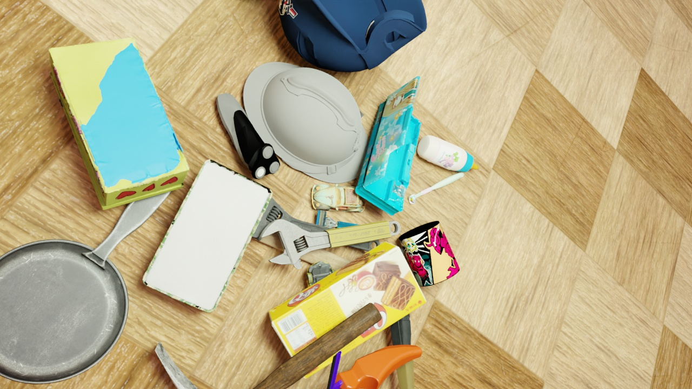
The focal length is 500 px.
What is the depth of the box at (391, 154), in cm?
89.7
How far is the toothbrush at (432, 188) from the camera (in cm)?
101.2
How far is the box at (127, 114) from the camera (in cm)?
70.5
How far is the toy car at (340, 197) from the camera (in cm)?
88.4
